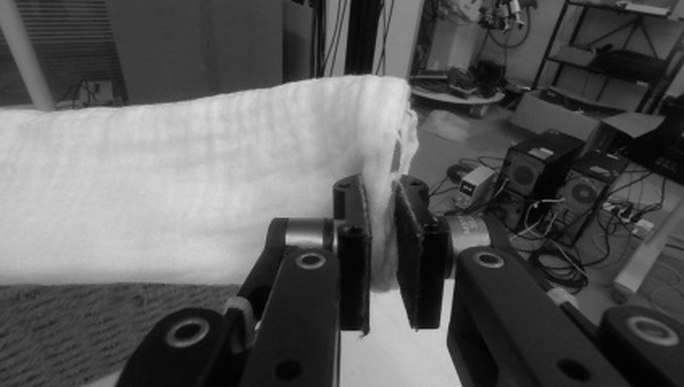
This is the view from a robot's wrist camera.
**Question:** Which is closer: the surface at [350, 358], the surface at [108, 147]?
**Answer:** surface at [108, 147]

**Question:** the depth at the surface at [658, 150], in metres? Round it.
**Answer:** 2.2

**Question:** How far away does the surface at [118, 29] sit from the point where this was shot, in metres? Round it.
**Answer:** 1.4

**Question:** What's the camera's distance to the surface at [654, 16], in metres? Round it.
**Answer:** 2.3

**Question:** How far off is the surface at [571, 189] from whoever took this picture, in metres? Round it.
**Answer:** 1.4

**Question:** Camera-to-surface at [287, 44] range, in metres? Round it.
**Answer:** 2.2

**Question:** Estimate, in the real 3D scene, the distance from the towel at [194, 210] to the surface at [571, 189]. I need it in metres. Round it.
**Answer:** 1.6

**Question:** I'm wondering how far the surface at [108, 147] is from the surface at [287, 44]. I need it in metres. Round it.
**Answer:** 2.2

